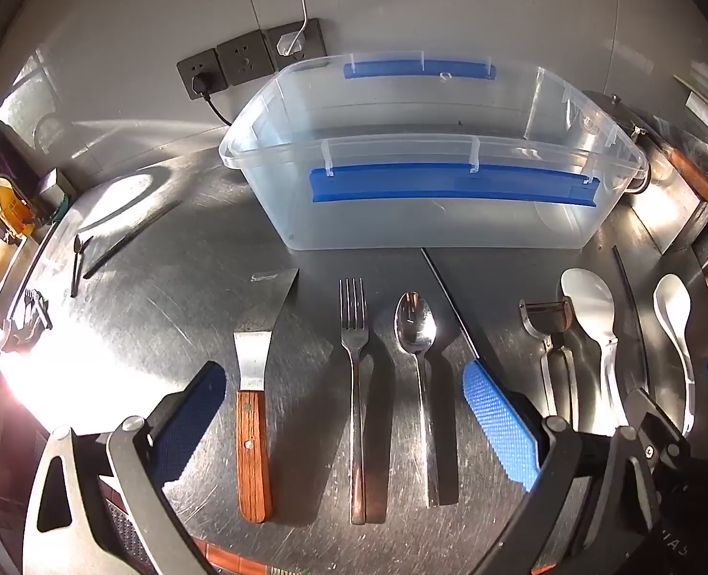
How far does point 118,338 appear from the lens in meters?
0.29

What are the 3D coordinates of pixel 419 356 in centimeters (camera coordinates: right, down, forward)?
(5.7, 5.9, 24.7)

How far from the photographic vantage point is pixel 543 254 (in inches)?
11.34

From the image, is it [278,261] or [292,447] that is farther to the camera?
[278,261]

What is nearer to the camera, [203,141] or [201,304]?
[201,304]

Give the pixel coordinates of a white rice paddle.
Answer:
[674,315]

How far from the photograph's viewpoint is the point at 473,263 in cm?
29.7

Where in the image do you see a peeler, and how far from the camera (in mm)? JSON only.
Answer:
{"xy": [553, 330], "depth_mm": 233}

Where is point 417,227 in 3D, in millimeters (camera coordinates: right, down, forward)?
(62, -58, 281)

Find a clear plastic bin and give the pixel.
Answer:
(440, 224)

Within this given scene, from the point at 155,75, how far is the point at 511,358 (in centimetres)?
71.1

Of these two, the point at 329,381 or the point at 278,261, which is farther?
the point at 278,261

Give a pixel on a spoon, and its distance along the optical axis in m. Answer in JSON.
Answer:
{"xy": [417, 339], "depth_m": 0.245}

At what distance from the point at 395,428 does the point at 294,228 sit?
0.699 feet

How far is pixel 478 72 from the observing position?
0.34m

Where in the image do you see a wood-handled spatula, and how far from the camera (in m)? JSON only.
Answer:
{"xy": [252, 396], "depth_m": 0.221}

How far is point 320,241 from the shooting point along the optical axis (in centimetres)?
31.1

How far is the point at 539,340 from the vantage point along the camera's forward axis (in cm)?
23.9

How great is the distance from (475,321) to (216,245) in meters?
0.33

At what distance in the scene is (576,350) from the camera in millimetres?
223

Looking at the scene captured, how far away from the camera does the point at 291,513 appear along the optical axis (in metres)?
0.18

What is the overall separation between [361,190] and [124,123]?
640 millimetres

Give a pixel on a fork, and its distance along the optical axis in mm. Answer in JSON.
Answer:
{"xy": [356, 358], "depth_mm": 250}
